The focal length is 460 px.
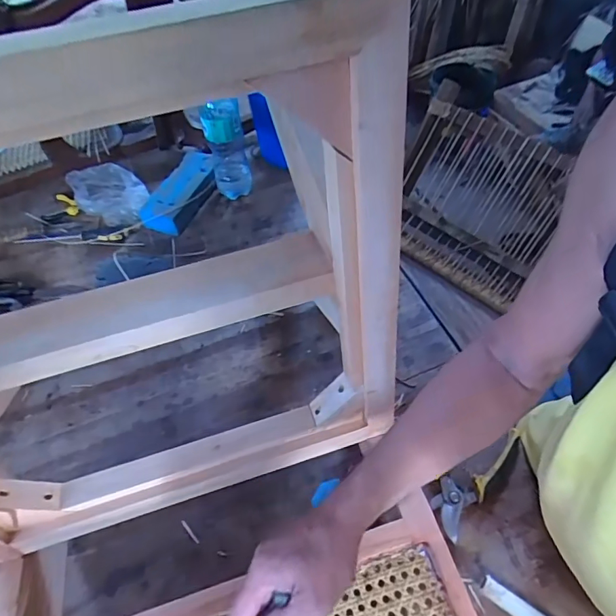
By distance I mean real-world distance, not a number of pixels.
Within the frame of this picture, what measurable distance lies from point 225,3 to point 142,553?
0.639 meters

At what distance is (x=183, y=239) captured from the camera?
97.8 cm

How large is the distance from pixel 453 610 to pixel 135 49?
55.4cm

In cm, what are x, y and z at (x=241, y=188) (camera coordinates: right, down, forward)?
(-15.4, -27.7, 106.5)

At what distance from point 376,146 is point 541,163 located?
180.8 centimetres

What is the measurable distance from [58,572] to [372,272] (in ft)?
1.893

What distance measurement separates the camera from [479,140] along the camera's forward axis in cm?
205.3

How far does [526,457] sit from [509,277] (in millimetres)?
1322

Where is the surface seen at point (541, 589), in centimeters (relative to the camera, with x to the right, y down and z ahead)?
(29.2, 35.4, 57.4)

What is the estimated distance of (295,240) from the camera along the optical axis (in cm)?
53.6

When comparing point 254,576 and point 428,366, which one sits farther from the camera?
point 428,366

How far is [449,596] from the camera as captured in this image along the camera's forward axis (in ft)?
1.554

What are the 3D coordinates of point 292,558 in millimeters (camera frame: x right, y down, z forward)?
(-13, 207, 378)

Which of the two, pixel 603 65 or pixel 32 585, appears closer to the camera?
pixel 32 585

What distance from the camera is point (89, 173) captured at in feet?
3.001

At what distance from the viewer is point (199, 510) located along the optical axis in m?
0.647

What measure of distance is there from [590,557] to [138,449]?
604 mm

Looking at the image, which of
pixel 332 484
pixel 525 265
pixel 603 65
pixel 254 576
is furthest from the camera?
pixel 525 265

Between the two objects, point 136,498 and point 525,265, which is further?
point 525,265

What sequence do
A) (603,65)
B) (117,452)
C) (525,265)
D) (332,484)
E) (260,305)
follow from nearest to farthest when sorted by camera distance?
(260,305), (332,484), (117,452), (603,65), (525,265)

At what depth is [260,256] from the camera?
523mm

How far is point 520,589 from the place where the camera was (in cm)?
57.9

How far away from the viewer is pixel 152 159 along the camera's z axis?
103.9 cm
